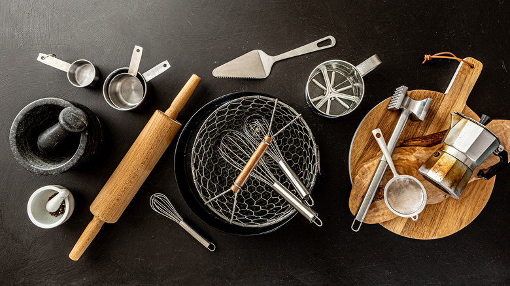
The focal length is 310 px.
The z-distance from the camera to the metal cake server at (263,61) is 639 mm.
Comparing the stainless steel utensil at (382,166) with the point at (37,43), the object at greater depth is the point at (37,43).
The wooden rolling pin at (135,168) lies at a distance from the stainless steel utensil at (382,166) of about 452 mm.
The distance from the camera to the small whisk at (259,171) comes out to 589 mm.
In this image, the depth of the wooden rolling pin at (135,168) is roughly 578 mm.
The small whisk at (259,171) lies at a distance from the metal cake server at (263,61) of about 232 mm.
